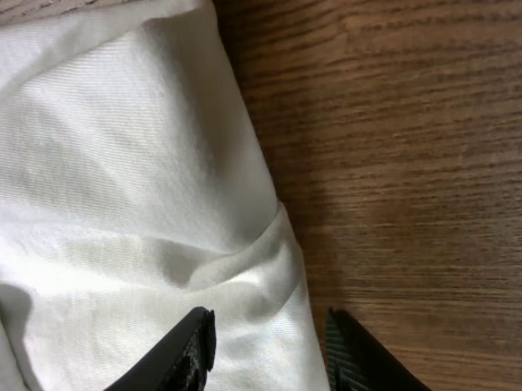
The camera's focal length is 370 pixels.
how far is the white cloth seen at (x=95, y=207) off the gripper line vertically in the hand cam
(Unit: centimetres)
up: 1.4

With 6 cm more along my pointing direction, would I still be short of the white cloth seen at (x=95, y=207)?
nope

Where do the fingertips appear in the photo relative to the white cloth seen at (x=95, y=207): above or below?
below

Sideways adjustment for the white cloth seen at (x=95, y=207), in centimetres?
left: 6.0

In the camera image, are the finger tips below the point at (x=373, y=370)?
nope

